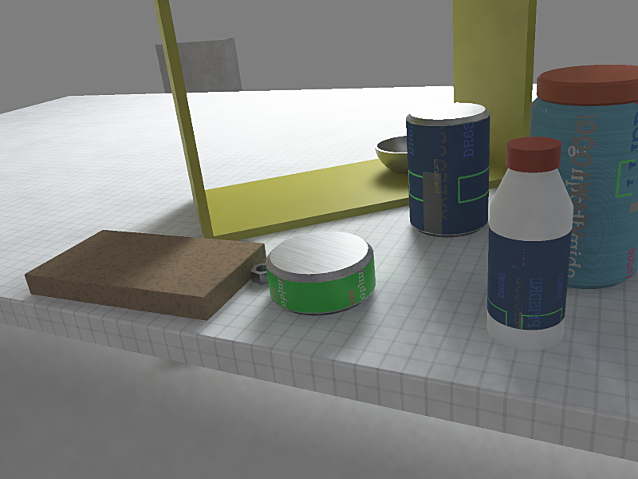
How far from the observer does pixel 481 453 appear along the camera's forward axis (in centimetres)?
130.2

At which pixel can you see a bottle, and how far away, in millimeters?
(529,247), 339 millimeters

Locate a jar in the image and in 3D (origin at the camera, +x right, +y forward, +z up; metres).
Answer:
(595, 164), at (0.183, 0.383, 0.050)

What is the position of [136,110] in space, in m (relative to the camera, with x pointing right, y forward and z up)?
(-0.424, 1.345, 0.300)

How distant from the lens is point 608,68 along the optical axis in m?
0.409

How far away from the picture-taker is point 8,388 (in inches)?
67.57

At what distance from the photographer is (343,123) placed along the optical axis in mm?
1007

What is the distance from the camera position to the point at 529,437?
1.102 ft

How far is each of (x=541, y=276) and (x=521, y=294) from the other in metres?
0.017

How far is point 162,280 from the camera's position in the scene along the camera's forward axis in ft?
1.523

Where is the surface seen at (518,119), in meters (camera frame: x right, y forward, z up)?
(0.217, 0.626, 0.130)

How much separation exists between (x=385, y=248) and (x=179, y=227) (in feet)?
0.775

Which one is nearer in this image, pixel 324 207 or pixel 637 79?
pixel 637 79

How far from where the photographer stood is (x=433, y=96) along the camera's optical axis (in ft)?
3.738

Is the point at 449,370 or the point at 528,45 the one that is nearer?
the point at 449,370

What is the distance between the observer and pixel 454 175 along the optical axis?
504 mm

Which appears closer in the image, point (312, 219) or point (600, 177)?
point (600, 177)

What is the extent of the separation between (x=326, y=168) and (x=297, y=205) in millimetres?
129

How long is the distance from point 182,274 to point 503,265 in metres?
0.254

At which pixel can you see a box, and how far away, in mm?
[149,272], 480 mm

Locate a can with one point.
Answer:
(448,168)
